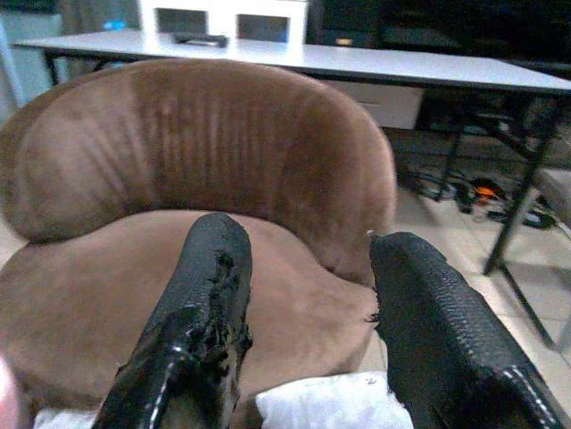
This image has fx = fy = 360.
Ranking point (211, 48) and point (244, 206) by depth, the farther comes out as point (211, 48).
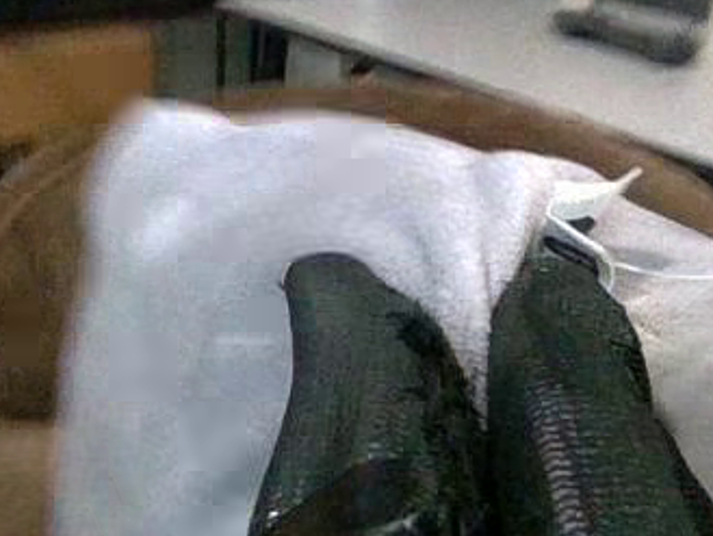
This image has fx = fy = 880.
Ranking point (454, 213) and point (250, 289) by depth, the farther comes out as point (250, 289).
